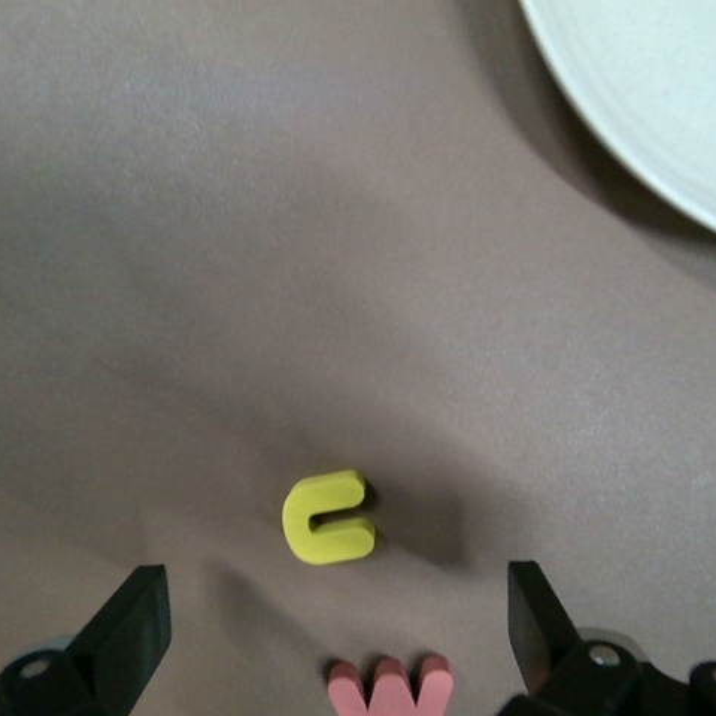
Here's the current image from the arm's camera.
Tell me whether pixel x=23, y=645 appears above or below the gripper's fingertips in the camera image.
below

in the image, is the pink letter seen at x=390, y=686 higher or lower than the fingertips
lower

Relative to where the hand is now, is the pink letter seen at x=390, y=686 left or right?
right

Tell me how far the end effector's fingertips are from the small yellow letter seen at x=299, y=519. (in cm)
2.0

